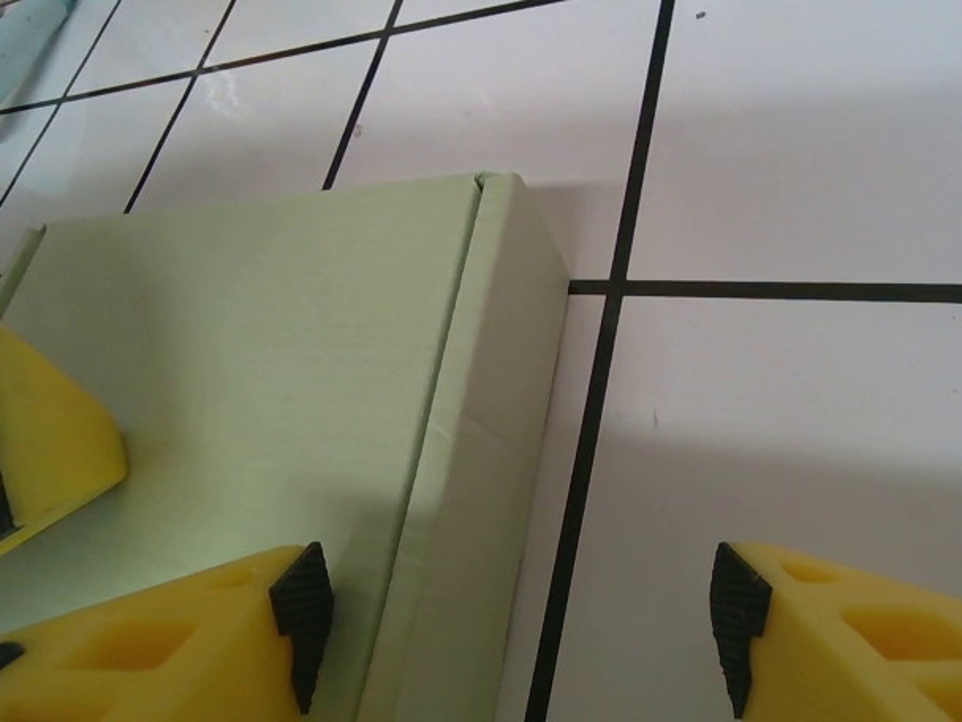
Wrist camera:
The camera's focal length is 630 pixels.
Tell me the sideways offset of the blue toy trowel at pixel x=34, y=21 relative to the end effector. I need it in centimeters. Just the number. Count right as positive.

-25.4

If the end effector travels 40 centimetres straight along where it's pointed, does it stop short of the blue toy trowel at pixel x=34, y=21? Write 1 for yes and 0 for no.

0

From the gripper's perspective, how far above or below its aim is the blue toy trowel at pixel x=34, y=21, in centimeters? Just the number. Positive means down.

-8.1

